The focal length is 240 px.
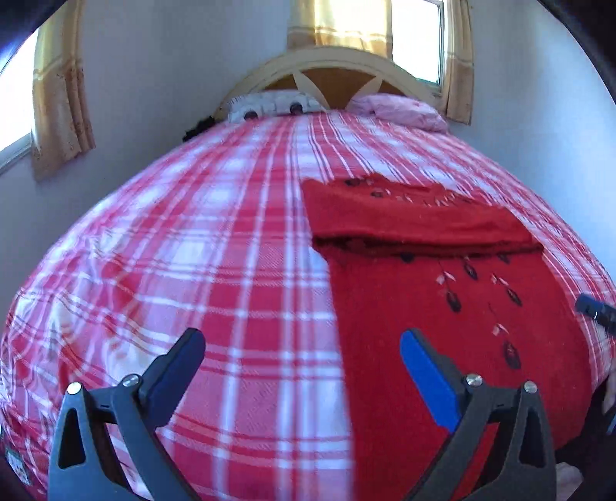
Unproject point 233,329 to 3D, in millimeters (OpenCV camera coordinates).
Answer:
(-58, 56, 187)

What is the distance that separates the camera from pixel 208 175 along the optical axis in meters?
0.460

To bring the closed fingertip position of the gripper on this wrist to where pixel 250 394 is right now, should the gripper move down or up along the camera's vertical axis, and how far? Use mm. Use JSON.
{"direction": "down", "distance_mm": 59}

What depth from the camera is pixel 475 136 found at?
146.8 cm

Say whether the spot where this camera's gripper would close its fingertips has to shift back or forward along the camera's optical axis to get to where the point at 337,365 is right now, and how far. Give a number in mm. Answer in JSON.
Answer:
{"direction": "forward", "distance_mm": 32}

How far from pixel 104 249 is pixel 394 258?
1.317 ft

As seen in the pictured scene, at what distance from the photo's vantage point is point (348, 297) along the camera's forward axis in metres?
0.206

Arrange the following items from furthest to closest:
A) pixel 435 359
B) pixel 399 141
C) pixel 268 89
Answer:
1. pixel 268 89
2. pixel 399 141
3. pixel 435 359

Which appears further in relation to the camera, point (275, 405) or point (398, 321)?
point (398, 321)

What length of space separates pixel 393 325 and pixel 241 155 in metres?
0.558

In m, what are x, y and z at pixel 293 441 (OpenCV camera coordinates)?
(-0.005, 0.116, 0.121)

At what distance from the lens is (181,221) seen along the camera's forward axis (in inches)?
12.64

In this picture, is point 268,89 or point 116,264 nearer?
point 116,264

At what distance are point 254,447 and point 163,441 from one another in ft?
0.220

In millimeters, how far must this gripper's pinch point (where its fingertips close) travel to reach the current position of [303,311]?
72

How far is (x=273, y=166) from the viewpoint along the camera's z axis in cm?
48.0

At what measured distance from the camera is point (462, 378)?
0.063m

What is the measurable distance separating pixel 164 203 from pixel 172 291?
236 mm

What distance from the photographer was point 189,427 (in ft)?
0.392

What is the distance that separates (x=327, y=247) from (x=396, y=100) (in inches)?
57.04

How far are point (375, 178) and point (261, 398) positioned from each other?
1.324ft

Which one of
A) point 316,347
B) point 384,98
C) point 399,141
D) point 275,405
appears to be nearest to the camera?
point 275,405

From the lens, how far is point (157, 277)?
230 millimetres

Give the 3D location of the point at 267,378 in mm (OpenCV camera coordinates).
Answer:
(-24, 84, 156)

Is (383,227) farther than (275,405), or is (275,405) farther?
(383,227)

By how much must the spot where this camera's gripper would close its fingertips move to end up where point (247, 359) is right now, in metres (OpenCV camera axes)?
(-0.041, 0.040, 0.037)

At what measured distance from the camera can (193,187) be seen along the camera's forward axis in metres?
0.415
